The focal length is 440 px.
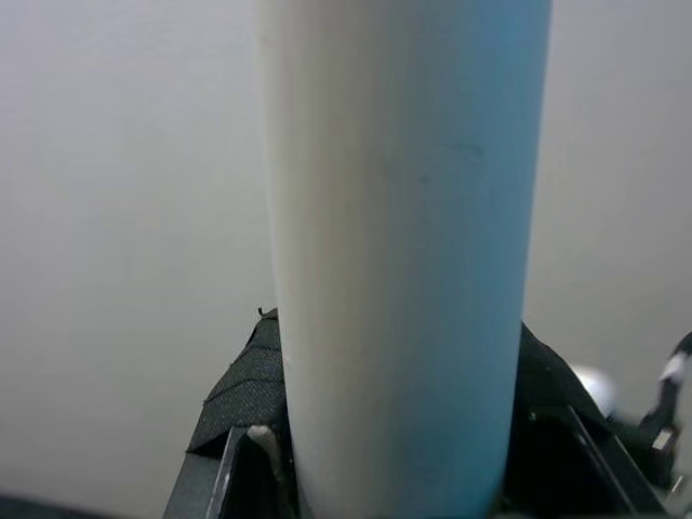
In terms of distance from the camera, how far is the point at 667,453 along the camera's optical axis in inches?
6.38

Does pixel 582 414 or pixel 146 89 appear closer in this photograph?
pixel 582 414

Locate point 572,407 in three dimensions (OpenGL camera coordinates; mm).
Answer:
(33, -22, -64)

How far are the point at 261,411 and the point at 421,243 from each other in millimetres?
33

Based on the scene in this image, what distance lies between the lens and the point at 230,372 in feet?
0.234

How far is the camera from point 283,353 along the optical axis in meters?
0.060

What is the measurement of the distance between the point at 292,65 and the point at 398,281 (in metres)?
0.029

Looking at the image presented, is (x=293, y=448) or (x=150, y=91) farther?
(x=150, y=91)

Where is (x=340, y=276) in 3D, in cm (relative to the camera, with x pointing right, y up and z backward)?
(-0.1, -0.2, -5.5)

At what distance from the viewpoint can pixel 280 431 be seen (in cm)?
6.2

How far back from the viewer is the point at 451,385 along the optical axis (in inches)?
2.20

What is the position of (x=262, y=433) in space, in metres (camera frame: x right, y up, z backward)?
(-0.012, -0.024, -0.061)

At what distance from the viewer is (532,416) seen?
0.207 feet

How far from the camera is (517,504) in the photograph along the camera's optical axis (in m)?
0.067

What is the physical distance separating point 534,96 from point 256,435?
2.31 inches

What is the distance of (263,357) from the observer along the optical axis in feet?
0.239

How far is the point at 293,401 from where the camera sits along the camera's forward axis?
0.060 meters

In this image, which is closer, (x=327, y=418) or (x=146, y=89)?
(x=327, y=418)

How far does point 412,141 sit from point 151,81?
34.0cm
